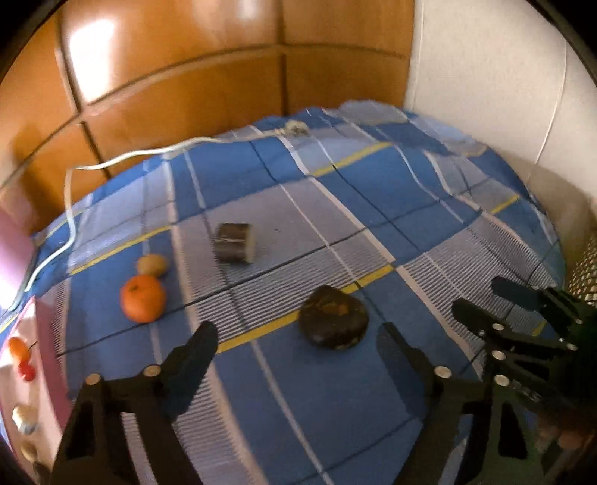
<question>What's the distance from my viewpoint to pixel (320, 169)?
Options: 27 centimeters | 13 centimeters</question>
<answer>27 centimeters</answer>
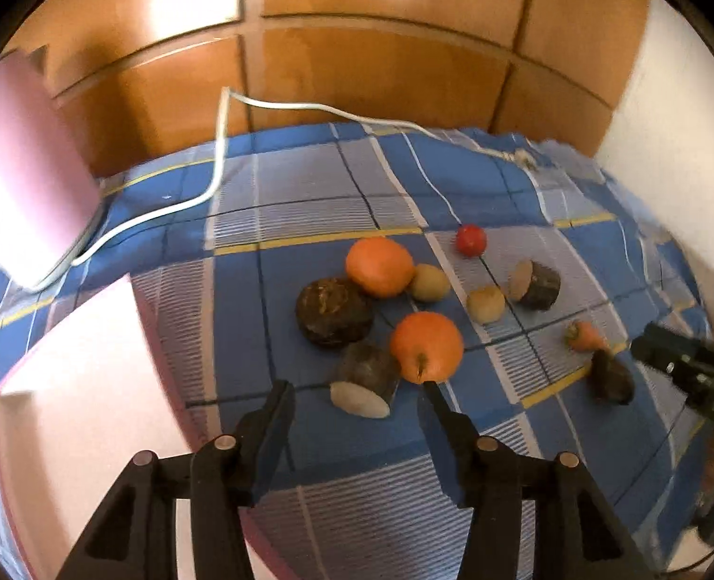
<question>What's the distance from my viewpoint to pixel (463, 202)?
Options: 26 centimeters | 54 centimeters</question>
<answer>26 centimeters</answer>
